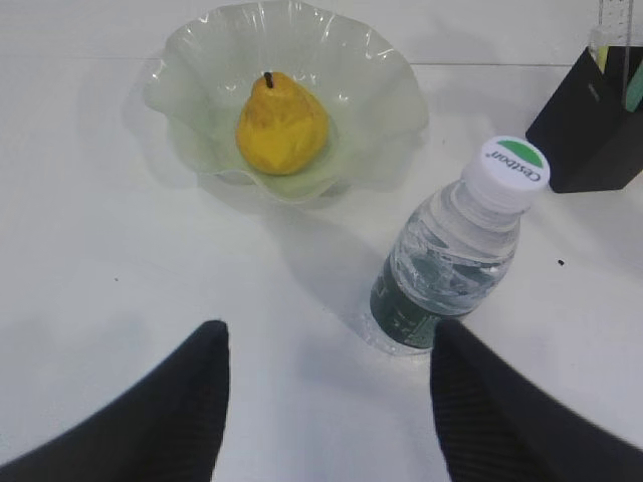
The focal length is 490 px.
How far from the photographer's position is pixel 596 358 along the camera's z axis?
36.2 centimetres

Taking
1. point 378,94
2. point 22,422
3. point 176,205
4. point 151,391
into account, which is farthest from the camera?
point 378,94

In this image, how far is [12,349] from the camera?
0.309 metres

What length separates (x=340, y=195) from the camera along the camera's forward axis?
1.339 feet

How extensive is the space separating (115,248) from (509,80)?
0.416 metres

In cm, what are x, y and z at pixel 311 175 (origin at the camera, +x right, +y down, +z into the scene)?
(-0.8, -4.0, 40.4)

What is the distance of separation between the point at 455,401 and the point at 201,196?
318 millimetres

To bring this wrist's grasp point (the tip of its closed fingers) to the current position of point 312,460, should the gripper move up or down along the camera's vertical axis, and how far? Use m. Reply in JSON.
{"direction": "down", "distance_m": 0.106}

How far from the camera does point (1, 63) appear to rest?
17.13 inches

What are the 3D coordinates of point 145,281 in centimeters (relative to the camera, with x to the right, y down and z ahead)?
(-12.3, 4.0, 34.5)

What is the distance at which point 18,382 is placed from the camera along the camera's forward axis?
0.300m

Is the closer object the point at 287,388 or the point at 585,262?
the point at 287,388

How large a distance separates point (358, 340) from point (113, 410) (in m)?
0.274

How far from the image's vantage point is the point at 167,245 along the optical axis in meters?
0.362

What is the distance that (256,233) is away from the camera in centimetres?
37.8

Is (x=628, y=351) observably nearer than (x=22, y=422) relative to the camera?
No

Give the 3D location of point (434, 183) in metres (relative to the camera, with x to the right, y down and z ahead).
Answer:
(0.098, -0.036, 0.430)

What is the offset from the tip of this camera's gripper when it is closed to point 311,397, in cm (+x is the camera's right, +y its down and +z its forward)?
(-0.9, 7.5, 19.8)

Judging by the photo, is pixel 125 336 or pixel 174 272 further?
pixel 174 272

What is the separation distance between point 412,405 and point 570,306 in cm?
15.4

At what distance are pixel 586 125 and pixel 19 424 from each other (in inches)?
17.58

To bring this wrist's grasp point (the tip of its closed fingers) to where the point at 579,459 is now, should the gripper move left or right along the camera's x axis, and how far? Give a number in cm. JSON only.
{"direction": "right", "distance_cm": 3.1}

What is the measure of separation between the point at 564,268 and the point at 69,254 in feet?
1.231

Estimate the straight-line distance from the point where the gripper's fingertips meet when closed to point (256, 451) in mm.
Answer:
207

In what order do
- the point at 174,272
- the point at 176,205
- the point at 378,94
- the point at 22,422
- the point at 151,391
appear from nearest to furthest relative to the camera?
the point at 151,391 < the point at 22,422 < the point at 174,272 < the point at 176,205 < the point at 378,94

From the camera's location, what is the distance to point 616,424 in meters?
0.337

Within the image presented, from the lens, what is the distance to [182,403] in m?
0.086
